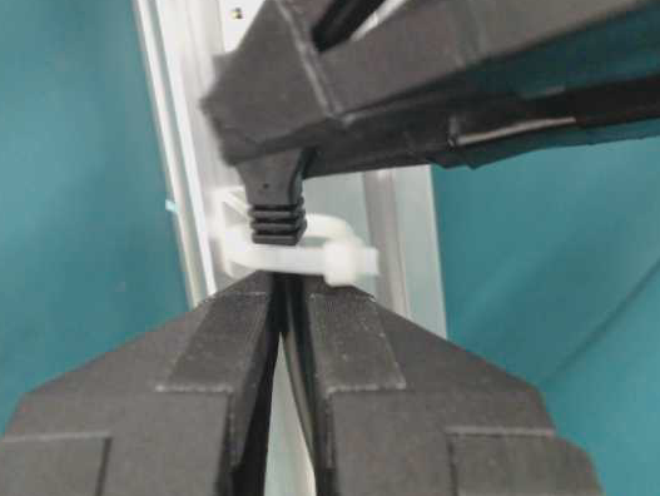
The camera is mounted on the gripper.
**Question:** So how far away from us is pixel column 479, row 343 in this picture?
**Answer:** 0.247 m

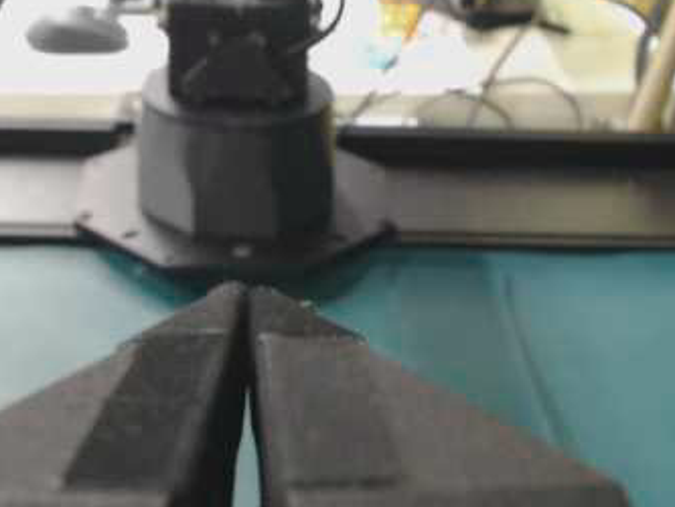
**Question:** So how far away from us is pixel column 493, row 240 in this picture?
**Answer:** 0.826 m

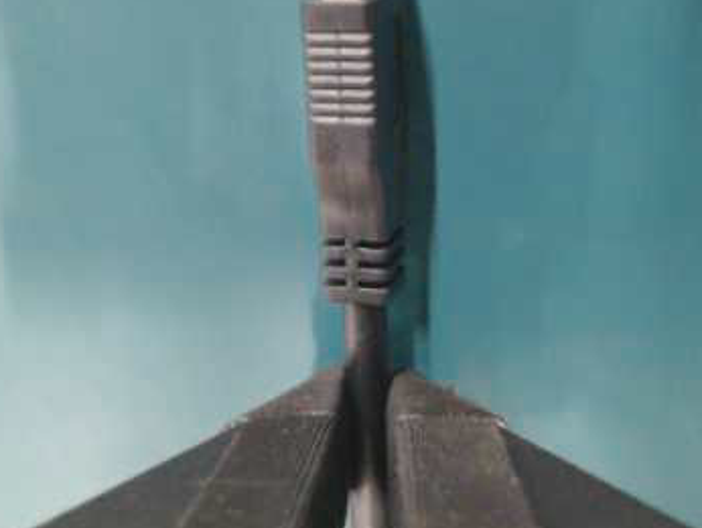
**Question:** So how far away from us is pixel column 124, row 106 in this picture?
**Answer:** 0.156 m

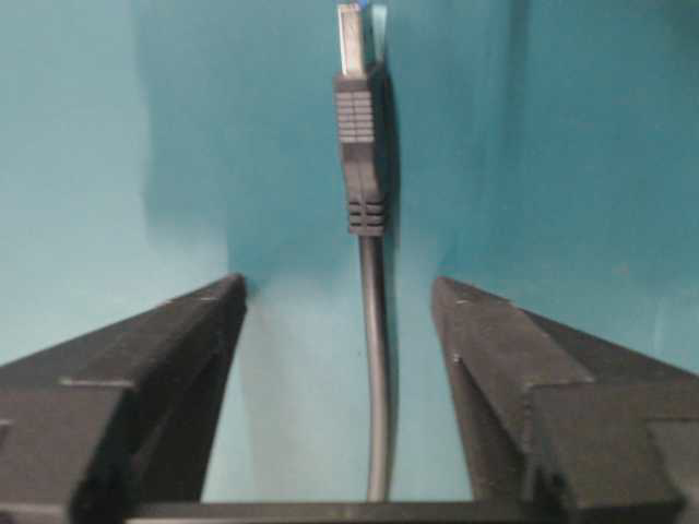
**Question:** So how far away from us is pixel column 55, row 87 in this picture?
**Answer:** 0.150 m

